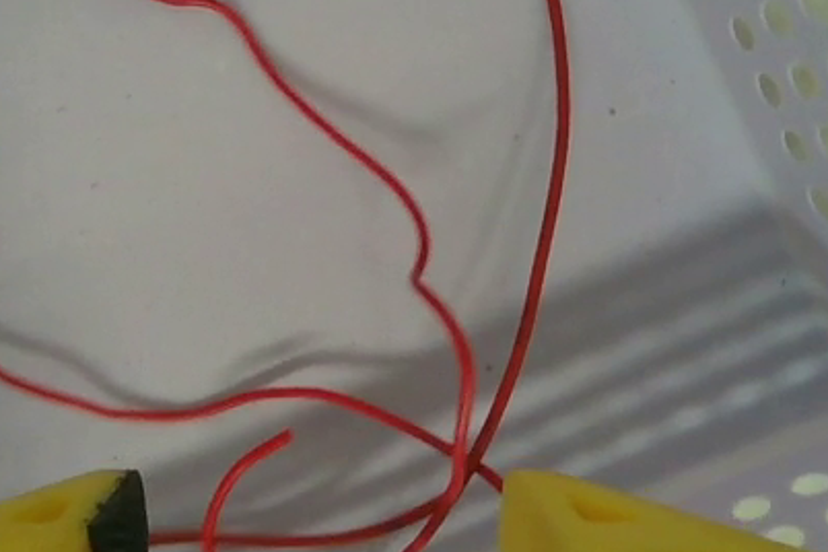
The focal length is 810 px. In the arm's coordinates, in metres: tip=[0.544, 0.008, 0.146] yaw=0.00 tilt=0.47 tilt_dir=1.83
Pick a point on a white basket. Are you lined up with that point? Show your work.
White basket: at (752, 359)
Where the gripper would land: (377, 337)
Error right in the picture ≈ 0.098 m
Error up in the picture ≈ -0.005 m
Picture right, in the arm's axes = (cos(yaw), sin(yaw)) = (cos(0.00), sin(0.00)) = (1.000, 0.000)
Picture up, in the arm's axes = (-sin(yaw), cos(yaw)) = (0.000, 1.000)
Move = error right × picture right + error up × picture up = 0.098 × (1.000, 0.000) + (-0.005) × (0.000, 1.000) = (0.098, -0.005) m
Goal = tip + move = (0.544, 0.008) + (0.098, -0.005) = (0.642, 0.003) m
Length of the move = √(0.098² + (-0.005)²) = 0.098 m
Lined up (within 0.02 m)? 0.098 ≥ 0.02, so no
